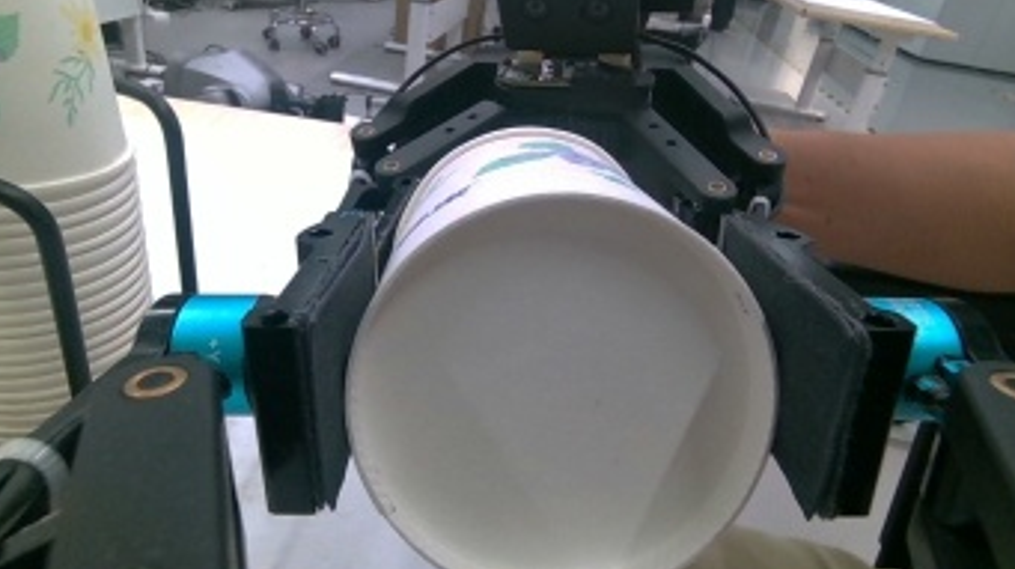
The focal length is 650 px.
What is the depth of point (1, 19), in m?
0.174
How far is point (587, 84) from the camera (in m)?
0.195
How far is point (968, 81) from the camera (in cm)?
355.7
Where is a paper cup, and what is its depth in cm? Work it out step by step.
Location: (564, 385)
Opposite edges: (410, 544), (682, 227)
Apparent size = √((682 − 410)² + (544 − 227)²) = 418 px
Real size ≈ 5.4 cm
Distance = focal length × real size ÷ apparent size = 650 × 5.4 ÷ 418 = 8.4 cm
